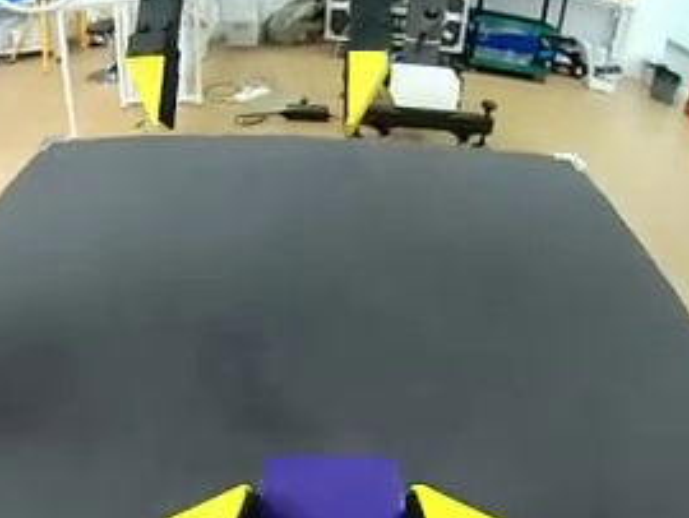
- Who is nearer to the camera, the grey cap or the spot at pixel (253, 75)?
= no grey cap in view
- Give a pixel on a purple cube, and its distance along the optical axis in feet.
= (330, 516), 0.3 ft
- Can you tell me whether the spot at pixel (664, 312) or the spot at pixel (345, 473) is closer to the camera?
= spot at pixel (345, 473)
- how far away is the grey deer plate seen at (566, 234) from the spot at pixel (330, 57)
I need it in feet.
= no grey deer plate in this image
